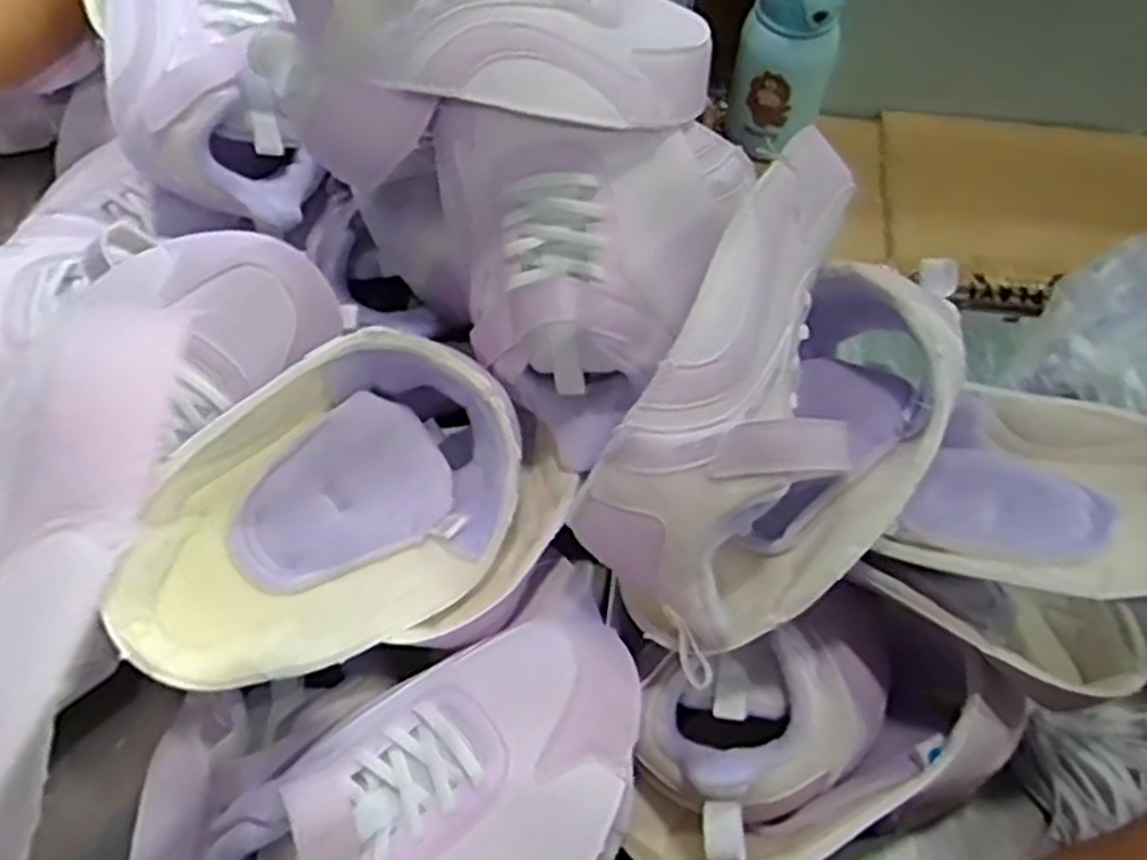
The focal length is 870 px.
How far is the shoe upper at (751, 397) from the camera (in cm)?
41.0
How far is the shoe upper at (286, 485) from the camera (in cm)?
46.0
